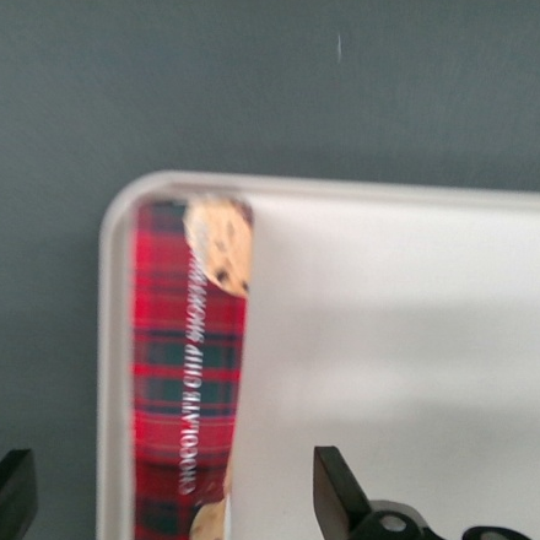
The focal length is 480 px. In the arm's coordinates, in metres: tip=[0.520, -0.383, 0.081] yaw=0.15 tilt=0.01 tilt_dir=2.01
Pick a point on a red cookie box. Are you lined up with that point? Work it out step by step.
Red cookie box: pixel (188, 403)
Spot straight below the gripper: (175, 419)
Error right in the picture ≈ 0.005 m
Error up in the picture ≈ 0.007 m
Picture right, in the arm's axes = (cos(yaw), sin(yaw)) = (cos(0.15), sin(0.15)) = (0.989, 0.149)
Picture up, in the arm's axes = (-sin(yaw), cos(yaw)) = (-0.149, 0.989)
Move = error right × picture right + error up × picture up = 0.005 × (0.989, 0.149) + 0.007 × (-0.149, 0.989) = (0.004, 0.008) m
Goal = tip + move = (0.520, -0.383) + (0.004, 0.008) = (0.524, -0.375) m
Length of the move = √(0.004² + 0.008²) = 0.009 m
Lined up (within 0.02 m)? 0.009 < 0.02, so yes
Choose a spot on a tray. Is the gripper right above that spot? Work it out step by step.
Tray: pixel (399, 354)
Spot straight below the gripper: (175, 419)
Error right in the picture ≈ 0.107 m
Error up in the picture ≈ 0.012 m
Picture right, in the arm's axes = (cos(yaw), sin(yaw)) = (cos(0.15), sin(0.15)) = (0.989, 0.149)
Picture up, in the arm's axes = (-sin(yaw), cos(yaw)) = (-0.149, 0.989)
Move = error right × picture right + error up × picture up = 0.107 × (0.989, 0.149) + 0.012 × (-0.149, 0.989) = (0.104, 0.028) m
Goal = tip + move = (0.520, -0.383) + (0.104, 0.028) = (0.624, -0.355) m
Length of the move = √(0.104² + 0.028²) = 0.108 m
Lined up (within 0.02 m)? 0.108 ≥ 0.02, so no
